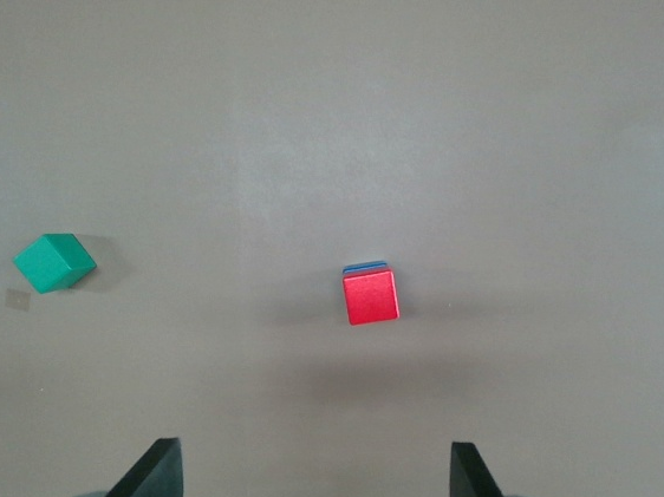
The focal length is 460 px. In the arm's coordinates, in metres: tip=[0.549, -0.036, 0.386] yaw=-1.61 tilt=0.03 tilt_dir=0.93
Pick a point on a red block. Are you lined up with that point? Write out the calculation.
Red block: pixel (369, 288)
Spot straight below the gripper: (343, 314)
Gap right in the picture ≈ 0.025 m
Gap up in the picture ≈ 0.026 m
Picture right, in the arm's axes = (cos(yaw), sin(yaw)) = (cos(-1.61), sin(-1.61)) = (-0.039, -0.999)
Picture up, in the arm's axes = (-sin(yaw), cos(yaw)) = (0.999, -0.039)
Move = gap right × picture right + gap up × picture up = 0.025 × (-0.039, -0.999) + 0.026 × (0.999, -0.039) = (0.025, -0.026) m
New position = tip + move = (0.549, -0.036) + (0.025, -0.026) = (0.574, -0.062) m
Length of the move = √(0.025² + (-0.026)²) = 0.036 m
Lined up (within 0.02 m)? 0.036 ≥ 0.02, so no
